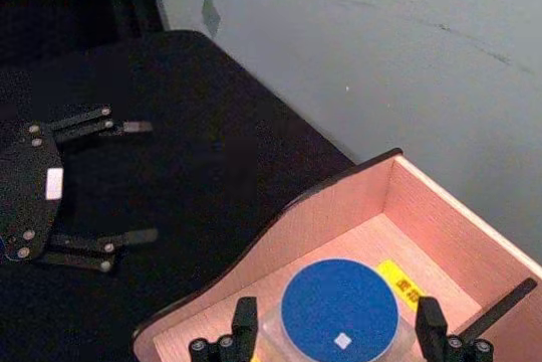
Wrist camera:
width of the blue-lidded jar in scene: 49mm
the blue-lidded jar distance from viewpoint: 173mm
